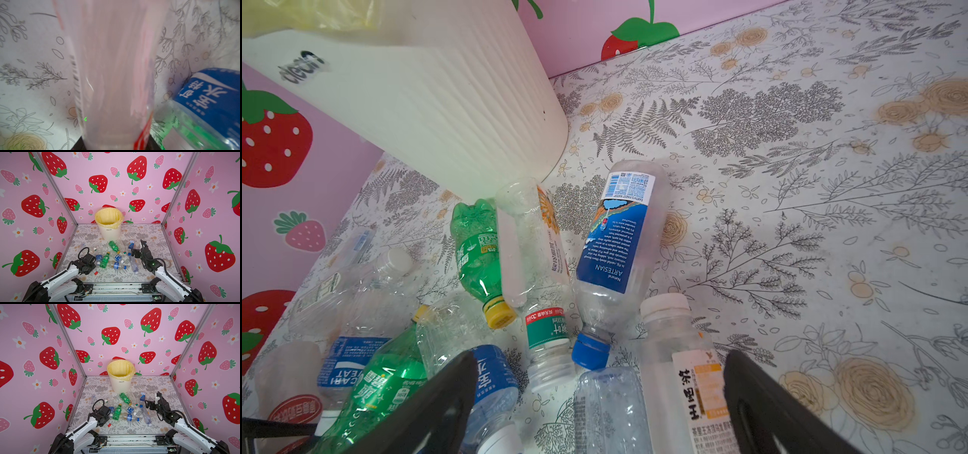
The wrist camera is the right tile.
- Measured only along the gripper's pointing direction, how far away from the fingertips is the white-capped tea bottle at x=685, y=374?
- 4.4 centimetres.
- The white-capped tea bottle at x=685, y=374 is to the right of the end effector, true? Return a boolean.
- True
